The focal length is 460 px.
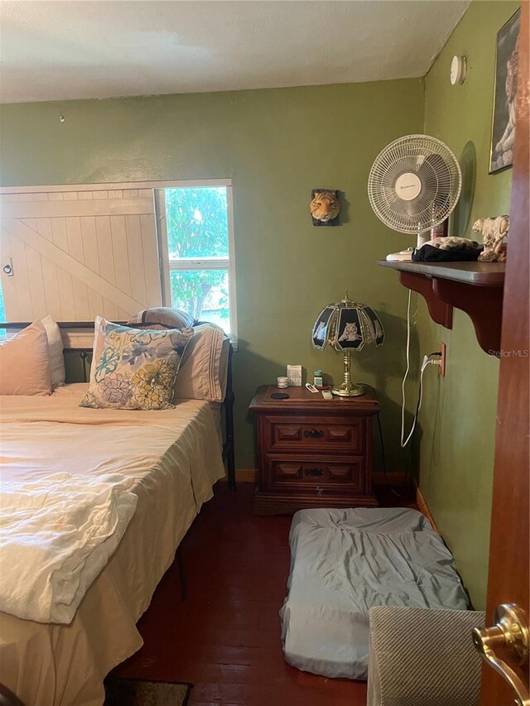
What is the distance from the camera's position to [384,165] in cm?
189

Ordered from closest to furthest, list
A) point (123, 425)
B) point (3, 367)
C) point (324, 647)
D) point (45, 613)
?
point (45, 613)
point (324, 647)
point (123, 425)
point (3, 367)

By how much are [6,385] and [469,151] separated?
98.1 inches

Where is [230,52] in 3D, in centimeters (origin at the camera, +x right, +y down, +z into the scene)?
(-16, -136, 210)

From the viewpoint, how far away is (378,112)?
8.14 ft

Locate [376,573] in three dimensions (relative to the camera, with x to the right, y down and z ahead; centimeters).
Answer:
(44, 88, 184)

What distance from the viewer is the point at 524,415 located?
569 millimetres

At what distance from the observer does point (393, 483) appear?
9.30ft

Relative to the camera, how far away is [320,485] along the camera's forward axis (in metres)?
2.50

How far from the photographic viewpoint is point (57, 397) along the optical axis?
8.21 feet

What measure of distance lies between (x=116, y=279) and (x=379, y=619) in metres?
2.27

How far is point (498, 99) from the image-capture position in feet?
4.60

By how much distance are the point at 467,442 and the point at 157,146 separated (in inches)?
87.9

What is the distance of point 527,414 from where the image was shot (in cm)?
56

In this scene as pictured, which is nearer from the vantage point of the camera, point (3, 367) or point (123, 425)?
point (123, 425)

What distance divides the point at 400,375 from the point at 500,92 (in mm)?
1624

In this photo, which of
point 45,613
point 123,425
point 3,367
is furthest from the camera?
point 3,367

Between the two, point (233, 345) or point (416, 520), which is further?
point (233, 345)

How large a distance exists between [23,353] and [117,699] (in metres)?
1.77

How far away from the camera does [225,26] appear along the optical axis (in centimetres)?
186

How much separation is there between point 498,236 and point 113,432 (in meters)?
1.64

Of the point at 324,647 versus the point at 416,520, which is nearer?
the point at 324,647

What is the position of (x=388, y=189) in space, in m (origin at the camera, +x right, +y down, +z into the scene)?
(0.51, -0.67, 1.89)
